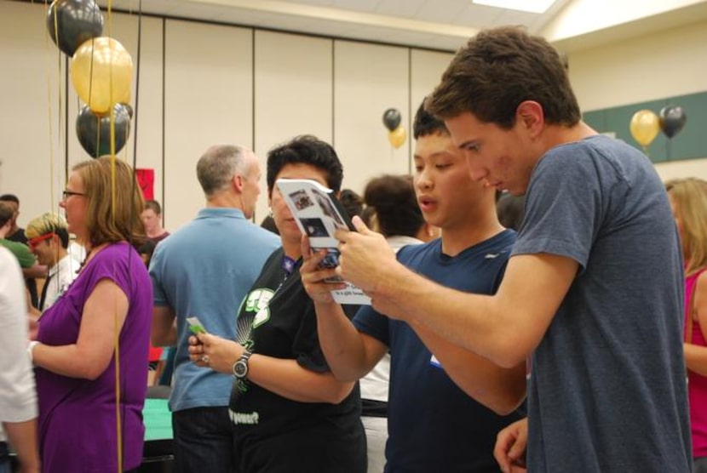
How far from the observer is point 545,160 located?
1133 millimetres

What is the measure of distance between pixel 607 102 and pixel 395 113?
3333 mm

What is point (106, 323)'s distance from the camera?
2018 millimetres

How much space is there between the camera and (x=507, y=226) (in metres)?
3.17

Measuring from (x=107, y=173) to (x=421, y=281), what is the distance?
1429 mm

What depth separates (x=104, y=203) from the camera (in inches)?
87.9

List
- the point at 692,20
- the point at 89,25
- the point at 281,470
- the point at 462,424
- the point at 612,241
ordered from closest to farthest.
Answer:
the point at 612,241
the point at 462,424
the point at 281,470
the point at 89,25
the point at 692,20

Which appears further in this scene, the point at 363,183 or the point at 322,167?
the point at 363,183

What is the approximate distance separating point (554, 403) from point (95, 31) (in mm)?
2254

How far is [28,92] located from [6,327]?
787 cm

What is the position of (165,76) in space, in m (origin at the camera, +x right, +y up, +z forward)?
(-2.41, 2.05, 9.45)

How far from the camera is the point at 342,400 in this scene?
5.87ft

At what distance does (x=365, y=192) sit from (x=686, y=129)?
8.65 m

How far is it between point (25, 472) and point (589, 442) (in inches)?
52.5

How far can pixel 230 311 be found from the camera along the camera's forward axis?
2625 millimetres

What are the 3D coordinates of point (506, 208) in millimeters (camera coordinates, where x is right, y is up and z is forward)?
(657, 119, 3164)

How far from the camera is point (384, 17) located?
9977mm

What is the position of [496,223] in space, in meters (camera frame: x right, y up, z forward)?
(0.31, 0.03, 1.58)

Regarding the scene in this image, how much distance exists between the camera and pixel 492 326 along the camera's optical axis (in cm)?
109

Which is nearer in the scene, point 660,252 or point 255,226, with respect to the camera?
point 660,252

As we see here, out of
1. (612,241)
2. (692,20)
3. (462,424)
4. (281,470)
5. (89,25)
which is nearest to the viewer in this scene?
(612,241)

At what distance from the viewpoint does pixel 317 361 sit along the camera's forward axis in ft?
5.63

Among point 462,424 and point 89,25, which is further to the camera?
point 89,25
